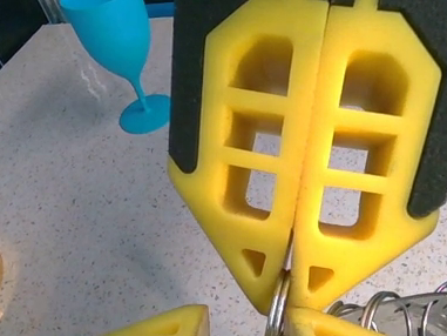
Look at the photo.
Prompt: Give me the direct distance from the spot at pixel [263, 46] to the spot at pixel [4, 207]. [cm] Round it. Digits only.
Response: 51

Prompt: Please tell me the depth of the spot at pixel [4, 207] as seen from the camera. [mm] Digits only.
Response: 518

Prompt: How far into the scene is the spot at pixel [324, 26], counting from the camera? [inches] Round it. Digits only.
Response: 3

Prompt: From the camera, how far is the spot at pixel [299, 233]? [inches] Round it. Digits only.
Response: 3

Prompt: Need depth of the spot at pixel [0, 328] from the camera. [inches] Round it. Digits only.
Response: 16

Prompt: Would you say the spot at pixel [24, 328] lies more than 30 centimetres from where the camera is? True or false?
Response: True.

